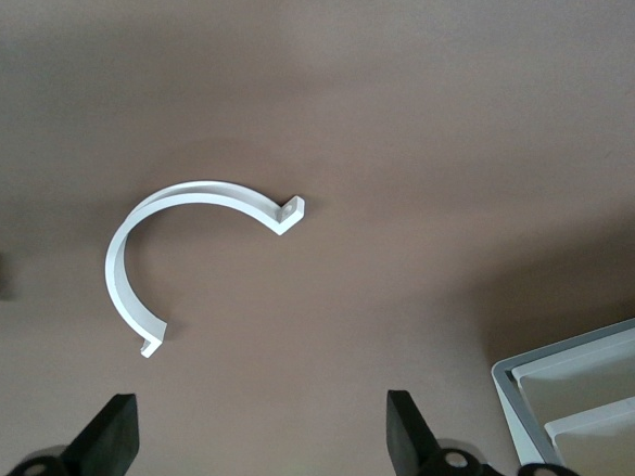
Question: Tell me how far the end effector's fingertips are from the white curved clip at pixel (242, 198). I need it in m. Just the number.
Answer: 0.170

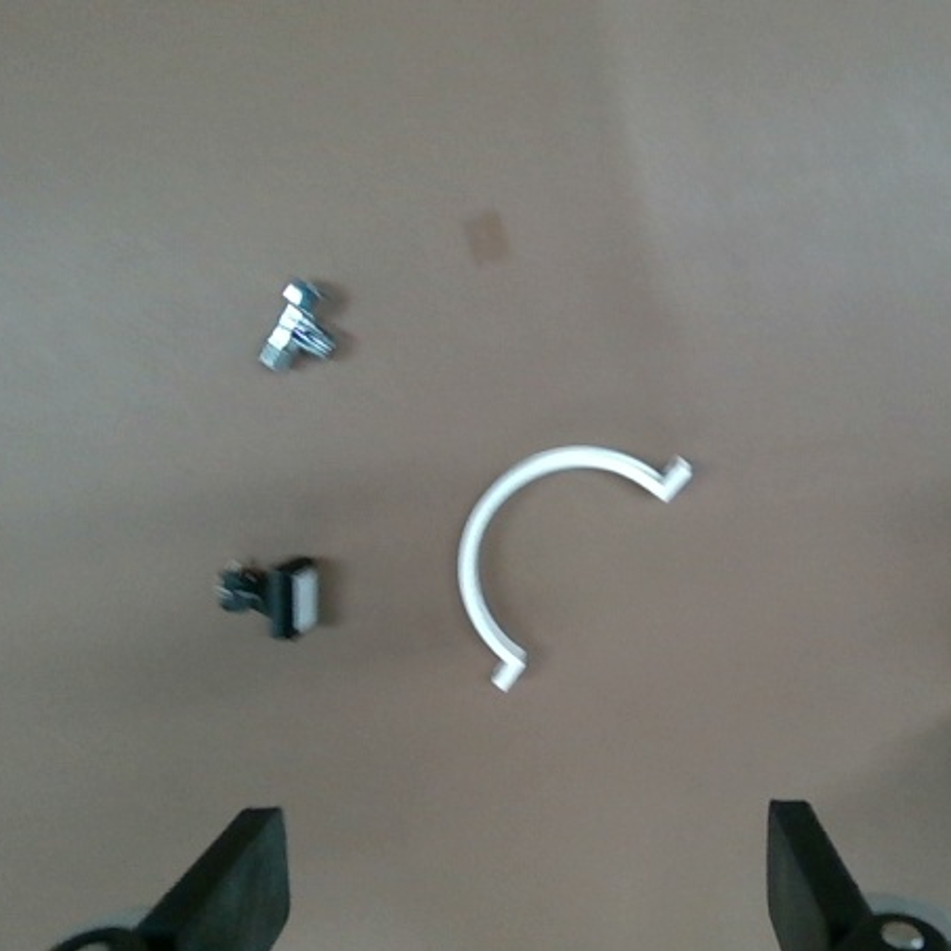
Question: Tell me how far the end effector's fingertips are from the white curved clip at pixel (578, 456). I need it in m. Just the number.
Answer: 0.383

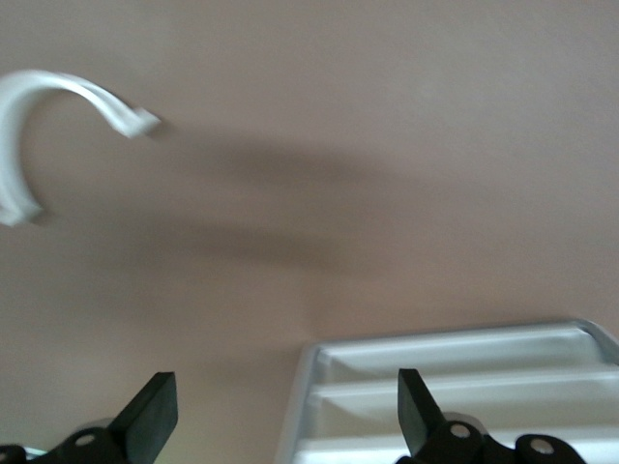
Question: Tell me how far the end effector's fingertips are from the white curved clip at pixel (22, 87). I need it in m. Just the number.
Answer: 0.375

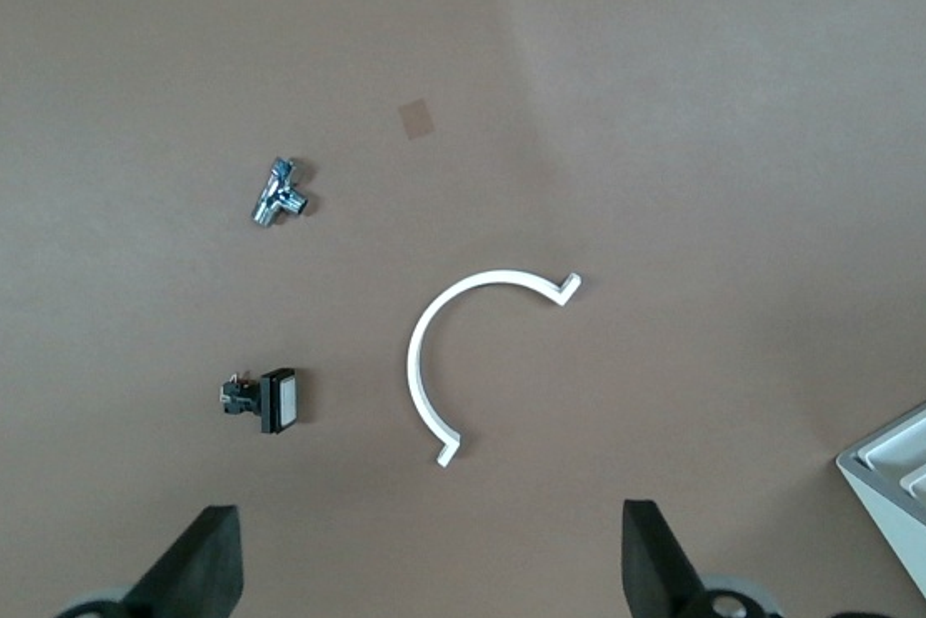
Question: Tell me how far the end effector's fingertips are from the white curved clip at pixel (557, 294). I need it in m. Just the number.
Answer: 0.379

